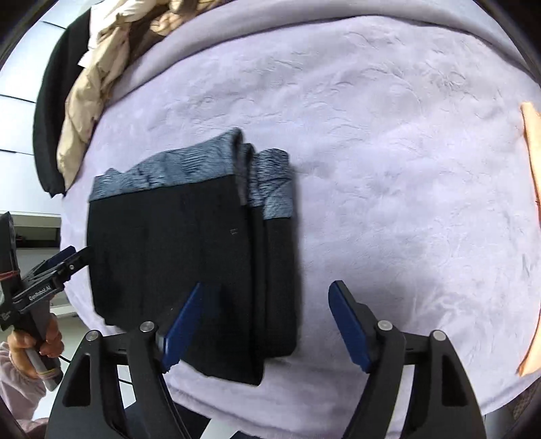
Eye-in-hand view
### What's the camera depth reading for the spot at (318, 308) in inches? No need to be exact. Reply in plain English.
Roughly 6 inches from the viewpoint.

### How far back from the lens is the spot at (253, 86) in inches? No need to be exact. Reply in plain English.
The spot at (253, 86) sits about 7 inches away.

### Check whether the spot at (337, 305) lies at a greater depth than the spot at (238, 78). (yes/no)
No.

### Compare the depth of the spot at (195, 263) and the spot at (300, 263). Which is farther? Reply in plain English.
The spot at (300, 263) is the farther one.

